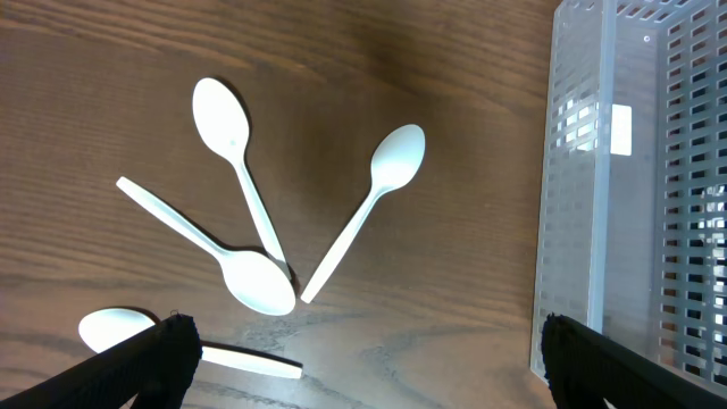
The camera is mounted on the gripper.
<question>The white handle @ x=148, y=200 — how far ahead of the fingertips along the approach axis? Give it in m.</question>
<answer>0.187 meters ahead.</answer>
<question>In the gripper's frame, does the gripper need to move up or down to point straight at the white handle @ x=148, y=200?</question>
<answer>For pointing at the white handle @ x=148, y=200, the required vertical shift in the gripper's own frame is down.</answer>
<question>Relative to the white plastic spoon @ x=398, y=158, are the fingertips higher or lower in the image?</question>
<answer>In the image, the fingertips appear lower than the white plastic spoon @ x=398, y=158.</answer>
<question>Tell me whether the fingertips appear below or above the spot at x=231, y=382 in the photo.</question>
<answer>In the photo, the fingertips are above the spot at x=231, y=382.</answer>
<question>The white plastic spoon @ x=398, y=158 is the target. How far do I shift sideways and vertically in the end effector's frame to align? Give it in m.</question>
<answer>Shift 0.026 meters to the right and 0.027 meters down.</answer>
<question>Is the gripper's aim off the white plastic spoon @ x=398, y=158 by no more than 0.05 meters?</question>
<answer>yes</answer>
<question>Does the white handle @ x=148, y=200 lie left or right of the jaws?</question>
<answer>The answer is left.</answer>
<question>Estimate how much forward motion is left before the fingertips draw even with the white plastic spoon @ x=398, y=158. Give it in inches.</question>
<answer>Looks like 8.6 inches.</answer>
